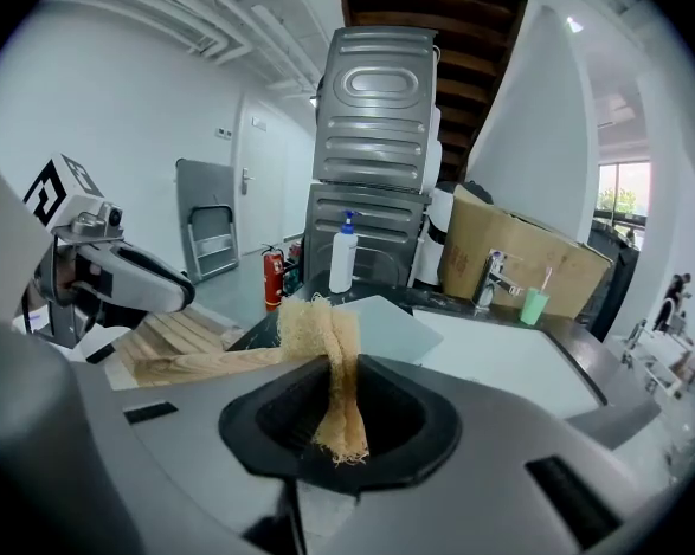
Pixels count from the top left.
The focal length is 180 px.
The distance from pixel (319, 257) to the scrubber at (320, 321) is 766 mm.
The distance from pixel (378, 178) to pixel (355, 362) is 733 mm.
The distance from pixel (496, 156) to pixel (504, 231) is 1498 mm.
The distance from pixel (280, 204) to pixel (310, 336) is 3112 mm.
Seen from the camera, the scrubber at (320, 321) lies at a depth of 119 mm.
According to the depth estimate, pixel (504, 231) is 415 mm from the camera.
